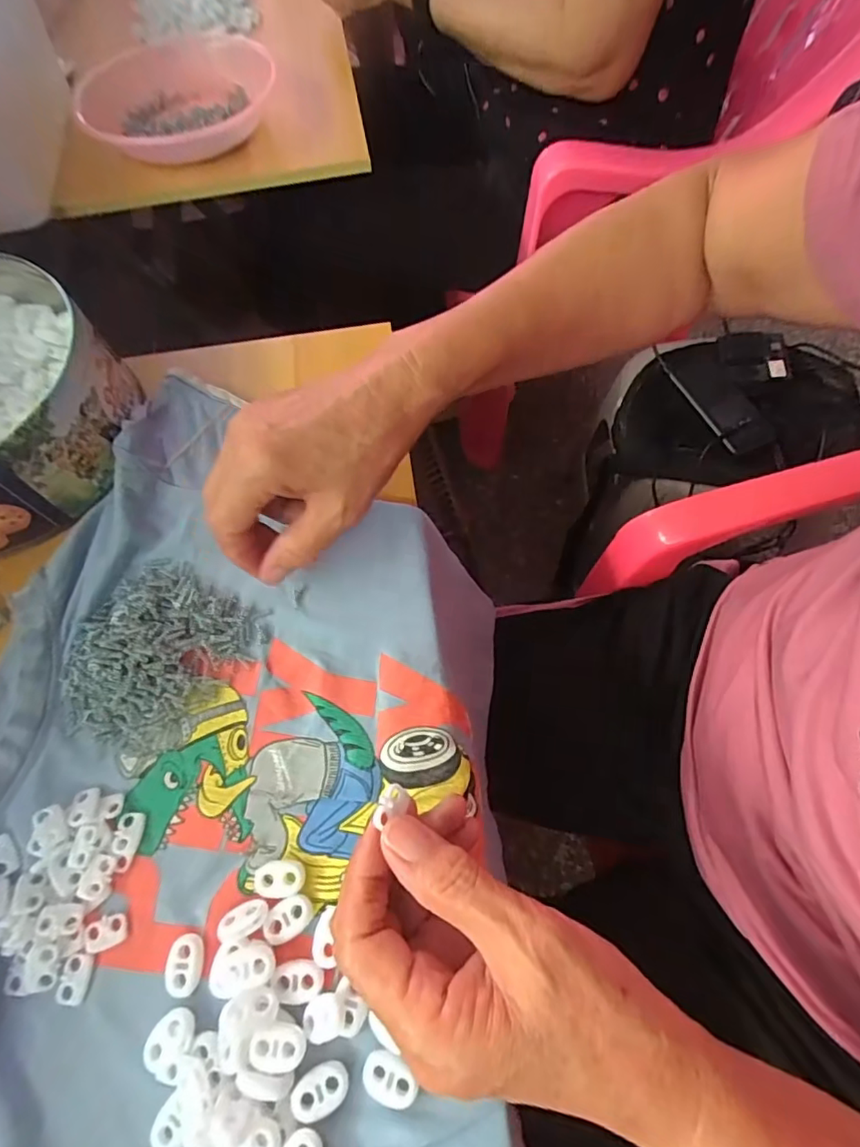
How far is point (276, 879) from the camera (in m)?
0.247
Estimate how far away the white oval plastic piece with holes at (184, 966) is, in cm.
23.7
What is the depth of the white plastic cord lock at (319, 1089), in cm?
21.5
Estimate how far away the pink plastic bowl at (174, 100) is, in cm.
54.3
